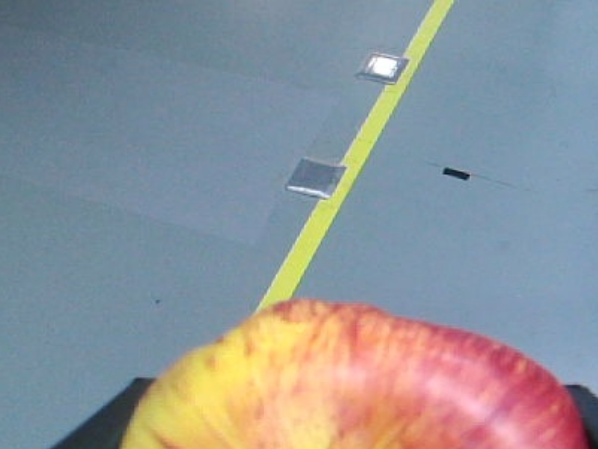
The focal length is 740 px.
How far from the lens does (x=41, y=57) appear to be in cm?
223.6

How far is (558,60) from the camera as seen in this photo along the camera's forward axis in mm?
1957

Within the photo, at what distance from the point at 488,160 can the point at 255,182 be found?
563mm

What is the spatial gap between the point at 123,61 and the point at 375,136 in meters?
0.798

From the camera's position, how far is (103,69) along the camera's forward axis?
2165mm

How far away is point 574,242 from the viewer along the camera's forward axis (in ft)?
5.092

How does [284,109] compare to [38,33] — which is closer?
[284,109]

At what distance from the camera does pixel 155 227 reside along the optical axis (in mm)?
1741

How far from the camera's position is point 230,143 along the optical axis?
1896 millimetres

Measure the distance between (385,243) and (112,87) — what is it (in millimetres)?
950

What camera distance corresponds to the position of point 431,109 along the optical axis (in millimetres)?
1891

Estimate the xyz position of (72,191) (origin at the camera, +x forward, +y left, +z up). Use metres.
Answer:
(1.853, 0.546, 0.078)

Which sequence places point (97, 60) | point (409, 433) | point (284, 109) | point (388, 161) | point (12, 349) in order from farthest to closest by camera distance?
point (97, 60) → point (284, 109) → point (388, 161) → point (12, 349) → point (409, 433)

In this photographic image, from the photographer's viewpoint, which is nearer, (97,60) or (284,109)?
(284,109)

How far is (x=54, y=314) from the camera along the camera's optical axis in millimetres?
1612

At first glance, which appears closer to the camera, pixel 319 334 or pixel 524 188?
pixel 319 334

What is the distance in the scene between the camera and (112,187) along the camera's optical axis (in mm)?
1843

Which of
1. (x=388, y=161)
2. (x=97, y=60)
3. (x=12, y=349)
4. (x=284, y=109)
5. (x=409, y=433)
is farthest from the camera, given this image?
(x=97, y=60)

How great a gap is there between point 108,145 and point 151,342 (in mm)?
636

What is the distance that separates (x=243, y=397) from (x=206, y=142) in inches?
72.56

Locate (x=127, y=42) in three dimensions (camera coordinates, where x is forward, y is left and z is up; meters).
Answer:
(2.240, 0.498, 0.532)

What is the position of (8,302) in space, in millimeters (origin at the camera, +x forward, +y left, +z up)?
(1650, 621, -169)

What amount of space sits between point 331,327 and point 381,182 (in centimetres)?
165.3
